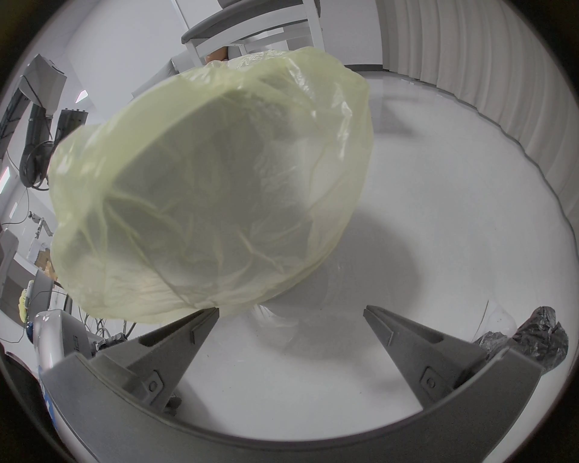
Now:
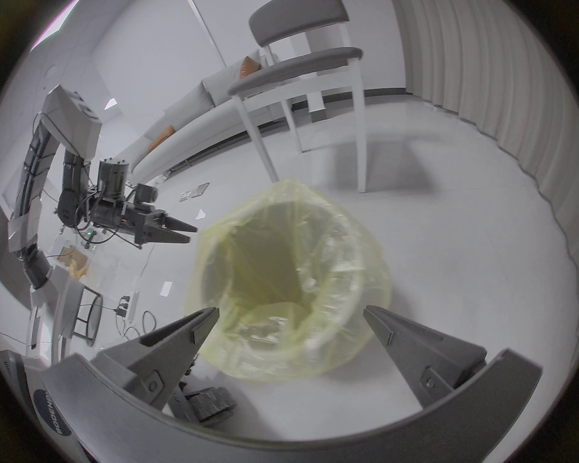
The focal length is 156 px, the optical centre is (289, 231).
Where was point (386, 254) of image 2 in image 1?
[364, 190]
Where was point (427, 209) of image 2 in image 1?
[407, 148]
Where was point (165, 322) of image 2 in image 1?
[116, 301]
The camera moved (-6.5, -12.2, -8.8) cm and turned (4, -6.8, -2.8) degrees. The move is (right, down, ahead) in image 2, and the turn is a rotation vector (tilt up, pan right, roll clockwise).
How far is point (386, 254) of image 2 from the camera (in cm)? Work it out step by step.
Match in image 1: (364, 190)
Lens distortion: too large to triangulate
Depth by eye ≈ 37.9 cm
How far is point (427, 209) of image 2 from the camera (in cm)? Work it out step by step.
Match in image 1: (407, 148)
Lens distortion: too large to triangulate
Depth by eye ≈ 40.0 cm
